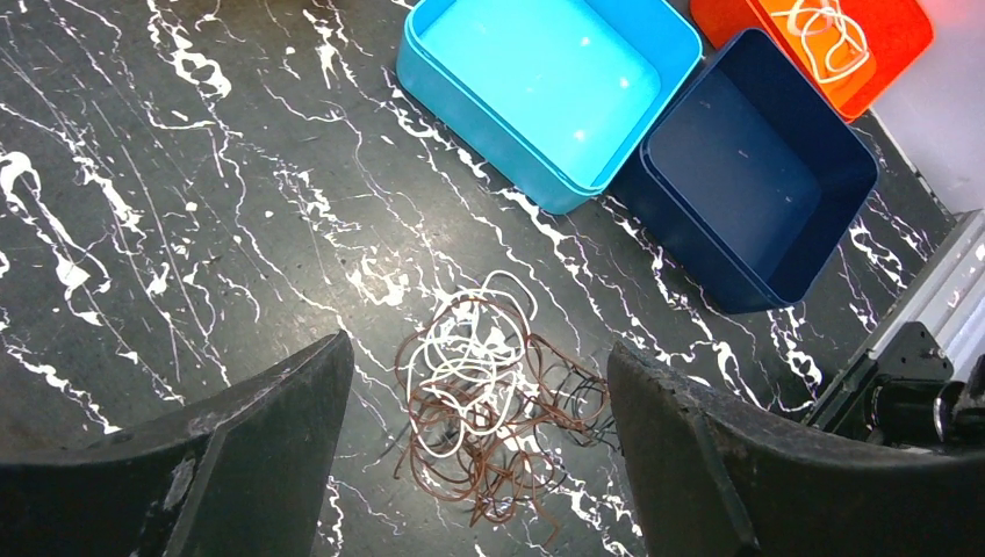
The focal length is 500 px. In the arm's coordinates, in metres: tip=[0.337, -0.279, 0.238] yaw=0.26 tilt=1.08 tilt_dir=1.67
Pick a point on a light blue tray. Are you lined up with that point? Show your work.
Light blue tray: at (548, 76)
Spot straight below the gripper: (386, 360)
Offset right in the picture ≈ 0.125 m
Offset up in the picture ≈ 0.241 m
Picture right, in the arm's axes = (cos(yaw), sin(yaw)) = (cos(0.26), sin(0.26)) = (0.966, 0.257)
Picture up, in the arm's axes = (-sin(yaw), cos(yaw)) = (-0.257, 0.966)
Move = offset right · picture right + offset up · picture up = 0.125 · (0.966, 0.257) + 0.241 · (-0.257, 0.966) = (0.059, 0.265) m
New position = tip + move = (0.337, -0.279) + (0.059, 0.265) = (0.396, -0.014) m
Distance to move = √(0.059² + 0.265²) = 0.271 m
Lined up (within 0.02 m)? 0.271 ≥ 0.02, so no
